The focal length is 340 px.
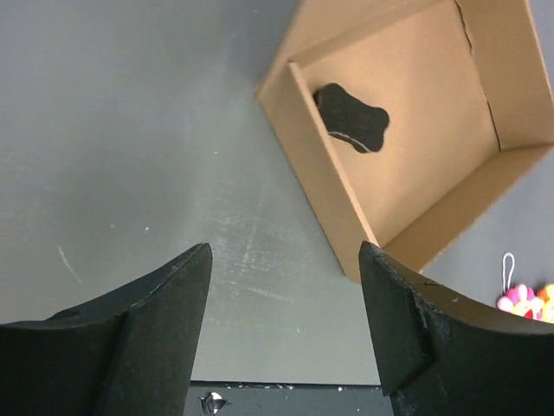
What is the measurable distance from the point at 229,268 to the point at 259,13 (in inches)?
7.74

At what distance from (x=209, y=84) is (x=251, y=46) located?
0.046 meters

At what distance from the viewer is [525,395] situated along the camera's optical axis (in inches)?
2.01

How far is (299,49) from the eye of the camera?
212 millimetres

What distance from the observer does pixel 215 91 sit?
246mm

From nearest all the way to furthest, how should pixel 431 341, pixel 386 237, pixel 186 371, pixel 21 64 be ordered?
pixel 431 341 → pixel 186 371 → pixel 21 64 → pixel 386 237

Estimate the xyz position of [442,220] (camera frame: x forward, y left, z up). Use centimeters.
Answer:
(31.5, -15.1, -1.1)

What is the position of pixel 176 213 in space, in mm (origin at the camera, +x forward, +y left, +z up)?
(238, 74, -4)

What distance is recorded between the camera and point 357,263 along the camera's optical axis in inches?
10.82

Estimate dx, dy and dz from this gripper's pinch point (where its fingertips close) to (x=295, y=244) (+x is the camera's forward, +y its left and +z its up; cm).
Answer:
(13.3, -1.1, -1.1)

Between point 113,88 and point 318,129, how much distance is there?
135 mm

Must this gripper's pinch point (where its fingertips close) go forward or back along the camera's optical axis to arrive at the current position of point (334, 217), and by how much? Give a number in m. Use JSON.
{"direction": "forward", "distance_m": 0.110}

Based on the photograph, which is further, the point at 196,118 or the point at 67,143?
the point at 196,118

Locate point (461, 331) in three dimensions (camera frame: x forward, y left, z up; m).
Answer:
(0.063, -0.034, -0.023)

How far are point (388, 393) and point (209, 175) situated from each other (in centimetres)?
18.4

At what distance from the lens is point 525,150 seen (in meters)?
0.357

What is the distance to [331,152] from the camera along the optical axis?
0.718ft

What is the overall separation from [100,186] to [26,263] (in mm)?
62

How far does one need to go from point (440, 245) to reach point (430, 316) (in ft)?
0.751

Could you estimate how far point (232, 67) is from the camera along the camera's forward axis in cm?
25.1

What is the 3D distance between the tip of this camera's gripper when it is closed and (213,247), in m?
0.115

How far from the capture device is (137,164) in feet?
0.739

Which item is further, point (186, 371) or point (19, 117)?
point (19, 117)

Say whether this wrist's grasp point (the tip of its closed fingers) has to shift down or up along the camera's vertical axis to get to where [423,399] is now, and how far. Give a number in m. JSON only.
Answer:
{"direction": "down", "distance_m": 0.027}

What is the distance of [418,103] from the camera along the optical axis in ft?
1.103

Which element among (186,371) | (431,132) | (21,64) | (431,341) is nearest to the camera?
(431,341)

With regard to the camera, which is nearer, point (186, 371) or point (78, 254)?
point (186, 371)
